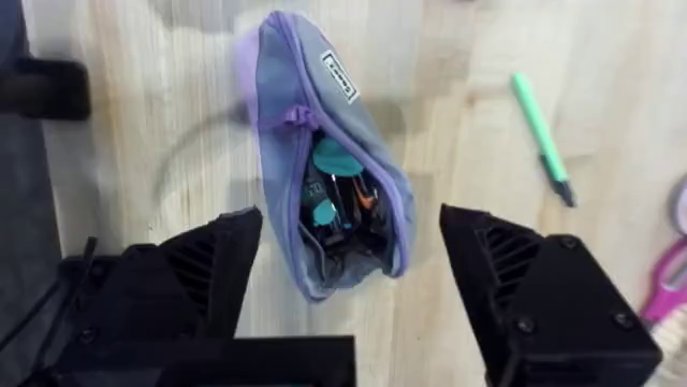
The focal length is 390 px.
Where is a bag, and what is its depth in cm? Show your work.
Position in the image: (337, 184)
Edges: (262, 167), (376, 131)
Size in the image = √((376 - 262)² + (167 - 131)²) = 120 px
Real size ≈ 9.1 cm
Depth = focal length · real size / size in the image = 390 · 9.1 / 120 = 29.6 cm
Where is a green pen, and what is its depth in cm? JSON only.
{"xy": [552, 161], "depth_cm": 36.6}
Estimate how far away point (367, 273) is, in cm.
32.7
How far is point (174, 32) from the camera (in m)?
0.32
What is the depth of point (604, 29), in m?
0.34
